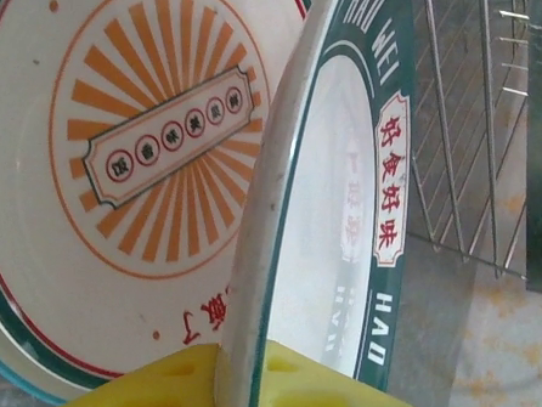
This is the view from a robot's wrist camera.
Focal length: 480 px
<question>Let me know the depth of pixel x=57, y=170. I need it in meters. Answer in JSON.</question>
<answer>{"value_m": 0.141}</answer>
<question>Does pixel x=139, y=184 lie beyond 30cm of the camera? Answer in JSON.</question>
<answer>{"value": false}</answer>
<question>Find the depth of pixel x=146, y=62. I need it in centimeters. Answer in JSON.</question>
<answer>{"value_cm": 16.1}</answer>
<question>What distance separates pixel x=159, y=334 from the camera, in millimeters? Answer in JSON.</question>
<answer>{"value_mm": 185}</answer>
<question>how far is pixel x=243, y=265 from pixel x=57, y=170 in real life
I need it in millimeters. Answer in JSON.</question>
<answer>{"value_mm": 100}</answer>
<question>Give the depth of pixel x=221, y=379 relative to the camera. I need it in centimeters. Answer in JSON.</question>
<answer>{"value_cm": 6.7}</answer>
